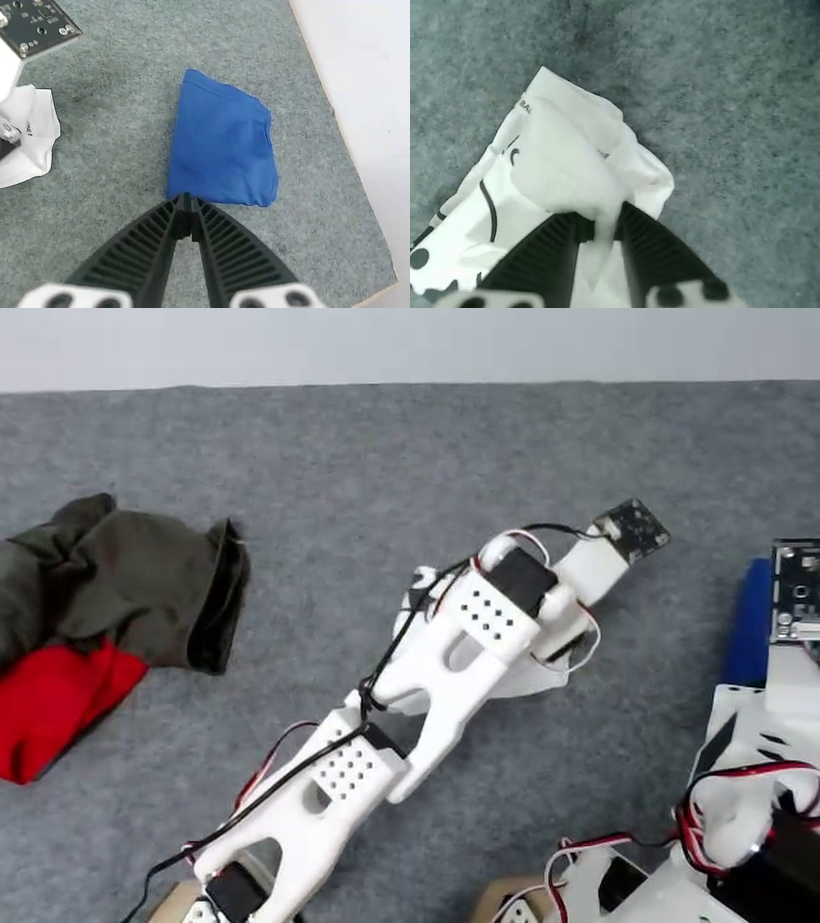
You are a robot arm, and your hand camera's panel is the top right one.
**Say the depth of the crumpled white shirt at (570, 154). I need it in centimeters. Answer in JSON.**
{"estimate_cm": 11}

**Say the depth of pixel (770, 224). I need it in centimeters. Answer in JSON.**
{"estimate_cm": 18}

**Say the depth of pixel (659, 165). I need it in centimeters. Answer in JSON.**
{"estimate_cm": 15}

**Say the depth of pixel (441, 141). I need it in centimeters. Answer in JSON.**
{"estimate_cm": 18}

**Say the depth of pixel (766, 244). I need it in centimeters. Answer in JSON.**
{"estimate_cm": 18}

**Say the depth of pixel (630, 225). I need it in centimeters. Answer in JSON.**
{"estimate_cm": 11}

